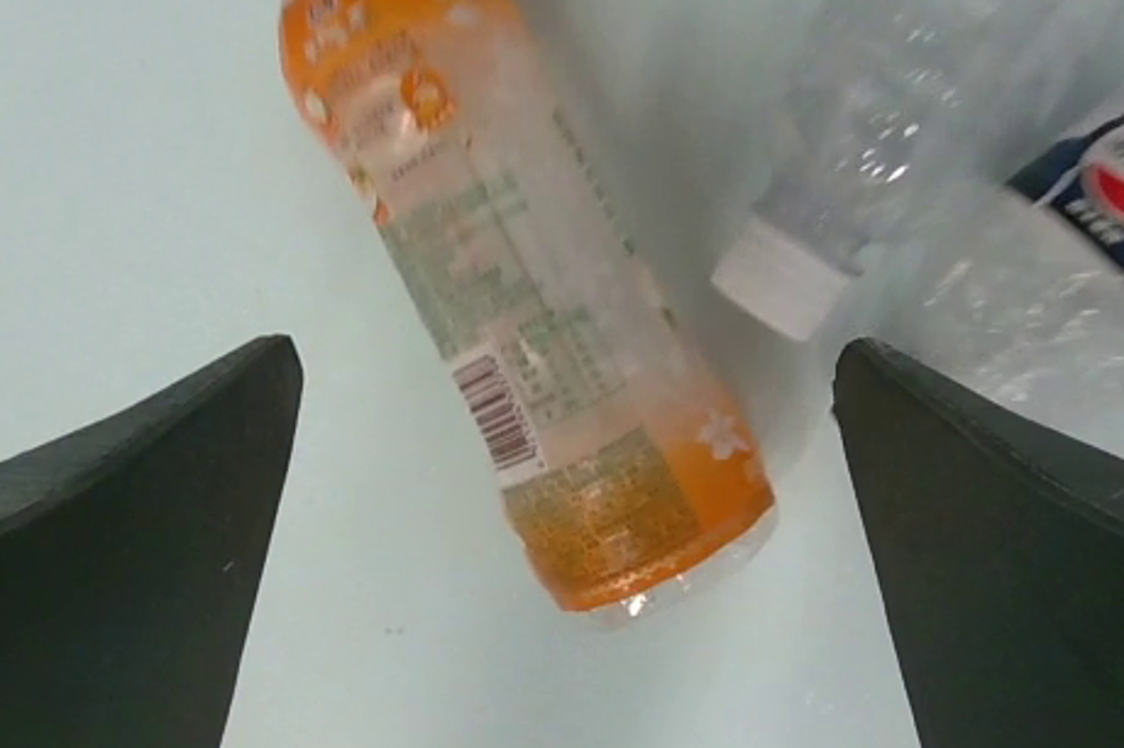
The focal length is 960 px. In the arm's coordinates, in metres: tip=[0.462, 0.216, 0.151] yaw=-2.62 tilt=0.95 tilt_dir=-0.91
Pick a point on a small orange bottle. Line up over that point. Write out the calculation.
Small orange bottle: pixel (624, 453)
Going straight down, the gripper lands at: (628, 329)
Error right in the picture ~ -0.001 m
Error up in the picture ~ -0.027 m
Picture right, in the arm's axes = (cos(yaw), sin(yaw)) = (cos(-2.62), sin(-2.62)) = (-0.867, -0.498)
Picture up, in the arm's axes = (-sin(yaw), cos(yaw)) = (0.498, -0.867)
Move = error right * picture right + error up * picture up = -0.001 * (-0.867, -0.498) + (-0.027) * (0.498, -0.867) = (-0.013, 0.024) m
Goal = tip + move = (0.462, 0.216) + (-0.013, 0.024) = (0.449, 0.240) m
Length of the move = sqrt((-0.013)**2 + 0.024**2) = 0.027 m
Already lined up (within 0.02 m)? 0.027 >= 0.02, so no
